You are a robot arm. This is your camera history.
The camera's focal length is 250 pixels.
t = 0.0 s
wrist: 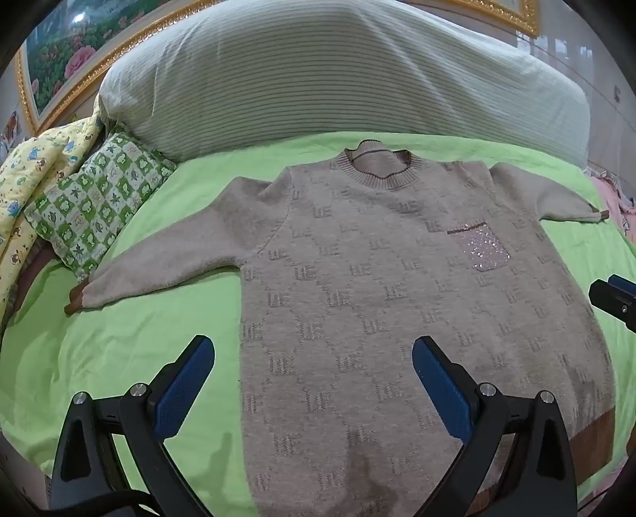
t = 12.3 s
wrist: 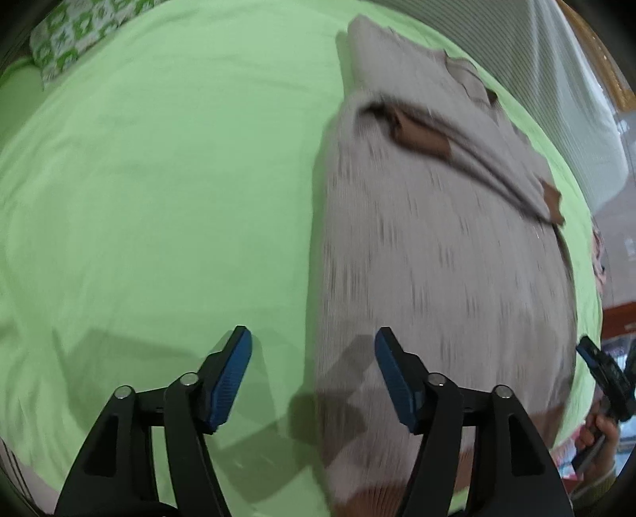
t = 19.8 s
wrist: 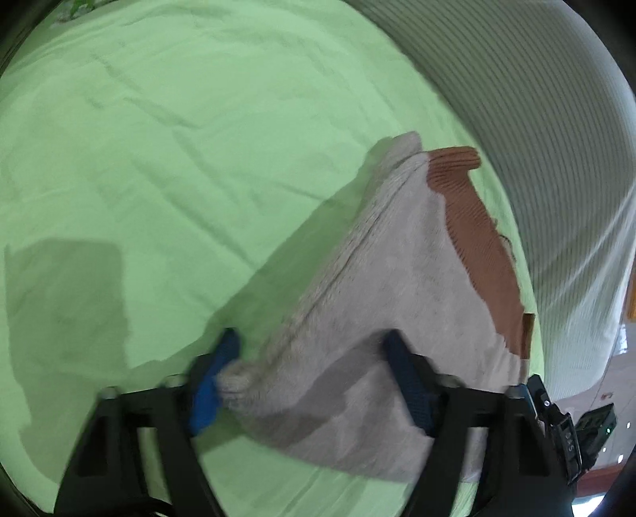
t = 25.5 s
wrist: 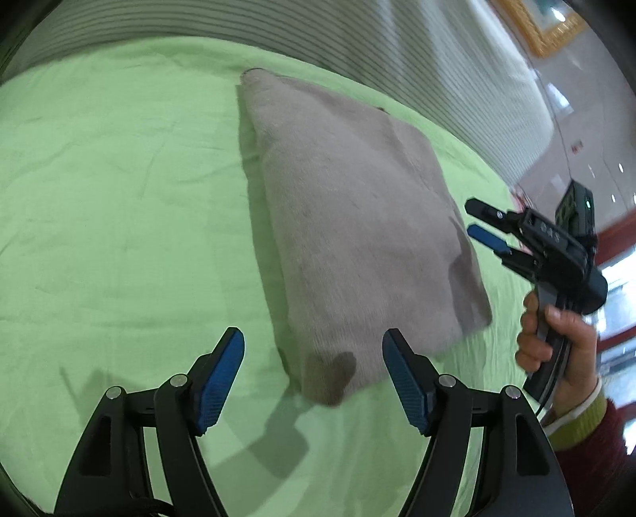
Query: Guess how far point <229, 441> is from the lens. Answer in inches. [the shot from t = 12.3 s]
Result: 4.3
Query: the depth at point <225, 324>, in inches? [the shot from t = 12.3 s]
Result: 4.9
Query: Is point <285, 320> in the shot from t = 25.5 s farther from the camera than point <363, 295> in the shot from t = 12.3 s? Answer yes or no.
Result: Yes.
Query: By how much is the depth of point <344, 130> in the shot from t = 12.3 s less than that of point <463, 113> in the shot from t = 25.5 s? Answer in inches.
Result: 5.2
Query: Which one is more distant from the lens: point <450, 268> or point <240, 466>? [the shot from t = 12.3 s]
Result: point <450, 268>
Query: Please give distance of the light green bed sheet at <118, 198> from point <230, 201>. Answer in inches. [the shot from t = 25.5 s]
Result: 3.5
